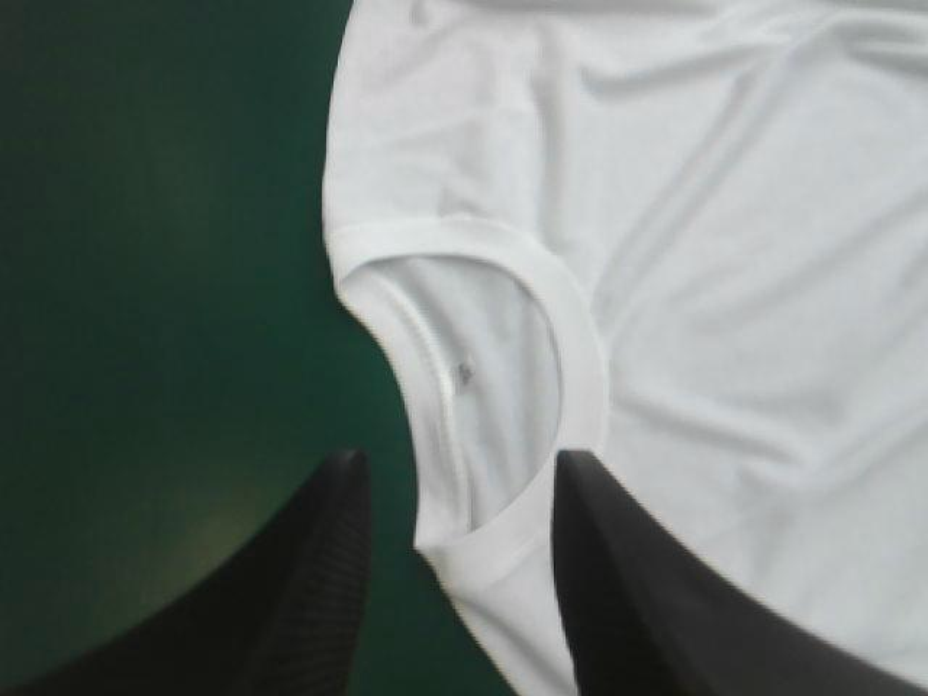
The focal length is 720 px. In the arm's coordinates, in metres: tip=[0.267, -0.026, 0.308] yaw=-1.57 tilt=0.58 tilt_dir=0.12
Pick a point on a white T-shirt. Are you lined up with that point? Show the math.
White T-shirt: at (627, 225)
Where the gripper would land: (502, 478)
Error right in the picture ≈ 0.067 m
Error up in the picture ≈ 0.121 m
Picture right, in the arm's axes = (cos(yaw), sin(yaw)) = (cos(-1.57), sin(-1.57)) = (0.001, -1.000)
Picture up, in the arm's axes = (-sin(yaw), cos(yaw)) = (1.000, 0.001)
Move = error right × picture right + error up × picture up = 0.067 × (0.001, -1.000) + 0.121 × (1.000, 0.001) = (0.121, -0.067) m
New position = tip + move = (0.267, -0.026) + (0.121, -0.067) = (0.388, -0.093) m
Distance to move = √(0.121² + (-0.067)²) = 0.138 m
Lined up (within 0.02 m)? 0.138 ≥ 0.02, so no
